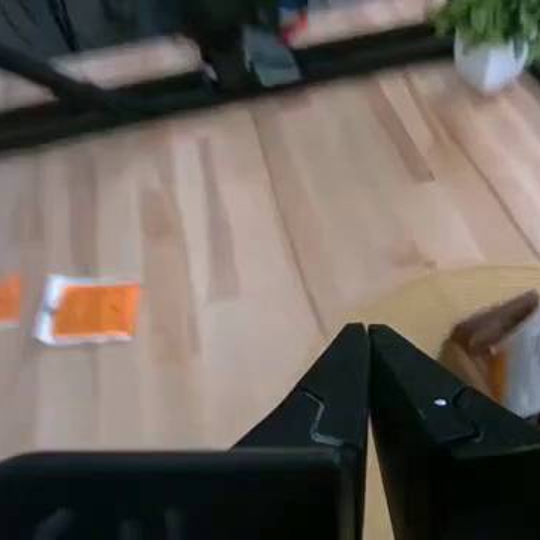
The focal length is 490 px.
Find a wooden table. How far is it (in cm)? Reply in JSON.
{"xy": [302, 210], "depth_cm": 49.6}
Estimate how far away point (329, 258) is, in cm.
45.9
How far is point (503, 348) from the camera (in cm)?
33.2
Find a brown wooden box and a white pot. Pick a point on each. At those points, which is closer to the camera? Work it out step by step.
Brown wooden box: pixel (489, 327), depth: about 33.8 cm
White pot: pixel (494, 57), depth: about 53.9 cm
Comparison: 33.8 < 53.9
Closer: brown wooden box
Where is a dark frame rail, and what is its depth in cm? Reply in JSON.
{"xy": [77, 83], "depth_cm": 54.2}
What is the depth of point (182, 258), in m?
0.47
